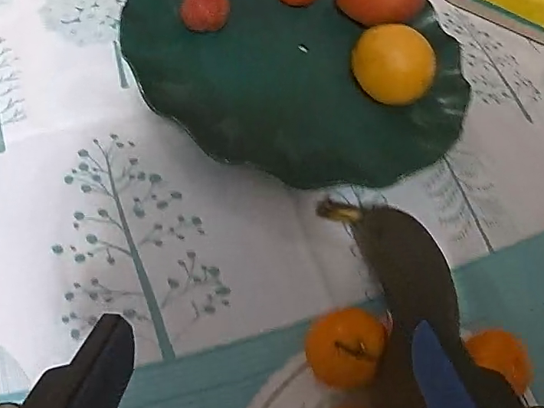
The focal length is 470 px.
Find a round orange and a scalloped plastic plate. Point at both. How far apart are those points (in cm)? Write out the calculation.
Round orange: pixel (345, 344), depth ≈ 20.0 cm
Scalloped plastic plate: pixel (263, 91), depth ≈ 29.0 cm
Gap in the image plane ≈ 13.7 cm
Depth gap = 29.0 - 20.0 = 9.0 cm
Distance = √(gap in the image plane² + depth gap²) = √(13.7² + 9.0²) = 16.4 cm
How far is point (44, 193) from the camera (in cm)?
23.4
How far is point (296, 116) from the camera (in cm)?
28.7
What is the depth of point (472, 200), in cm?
29.7
